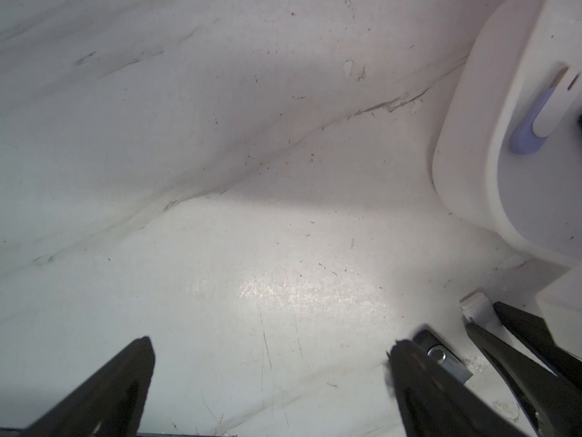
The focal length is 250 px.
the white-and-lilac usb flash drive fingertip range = 0.24 m
